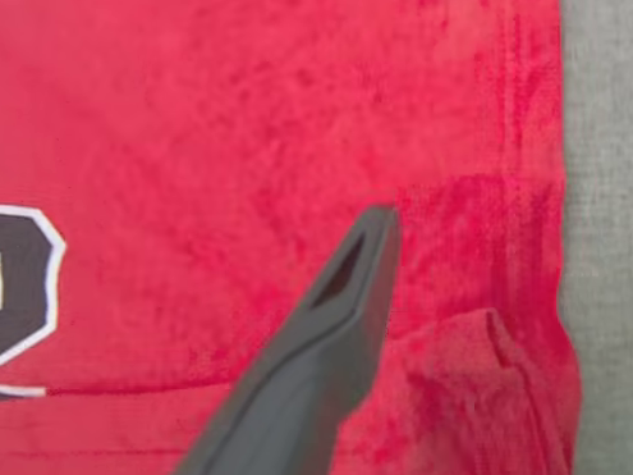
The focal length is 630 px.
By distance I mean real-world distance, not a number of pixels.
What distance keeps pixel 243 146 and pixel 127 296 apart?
0.050 m

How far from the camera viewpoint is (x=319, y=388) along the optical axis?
0.266 ft

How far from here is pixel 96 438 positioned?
190 millimetres

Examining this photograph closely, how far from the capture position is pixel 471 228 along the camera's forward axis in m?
0.163

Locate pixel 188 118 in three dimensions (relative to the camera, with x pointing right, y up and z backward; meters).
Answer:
(-0.035, 0.034, -0.196)

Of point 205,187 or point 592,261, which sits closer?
point 592,261

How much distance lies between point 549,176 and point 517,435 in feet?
0.220

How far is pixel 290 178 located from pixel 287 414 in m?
0.111

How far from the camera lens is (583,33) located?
0.167 metres

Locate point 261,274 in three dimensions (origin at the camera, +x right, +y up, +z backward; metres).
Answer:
(-0.014, -0.010, -0.180)

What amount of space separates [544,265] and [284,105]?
0.284 ft

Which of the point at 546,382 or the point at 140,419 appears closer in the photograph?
the point at 546,382

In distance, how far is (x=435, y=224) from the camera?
0.548ft

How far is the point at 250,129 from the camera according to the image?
0.189 m

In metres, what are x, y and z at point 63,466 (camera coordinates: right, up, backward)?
(-0.063, -0.059, -0.193)

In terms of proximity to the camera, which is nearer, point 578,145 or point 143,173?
point 578,145

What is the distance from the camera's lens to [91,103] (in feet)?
0.678

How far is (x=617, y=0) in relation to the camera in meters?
0.166

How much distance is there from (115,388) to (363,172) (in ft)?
0.281

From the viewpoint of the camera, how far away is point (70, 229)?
201 mm

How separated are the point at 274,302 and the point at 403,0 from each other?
9.4 cm
